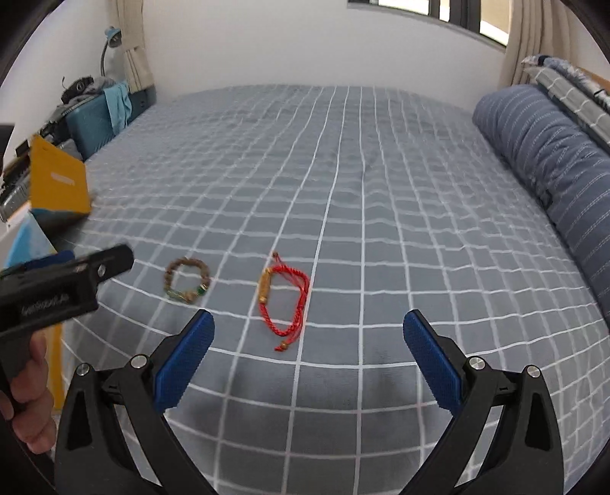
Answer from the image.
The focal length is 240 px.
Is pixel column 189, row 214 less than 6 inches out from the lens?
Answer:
Nope.
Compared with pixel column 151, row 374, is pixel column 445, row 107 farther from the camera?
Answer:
Yep.
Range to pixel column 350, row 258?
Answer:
10.0 inches.
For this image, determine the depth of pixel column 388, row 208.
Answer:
12.9 inches.
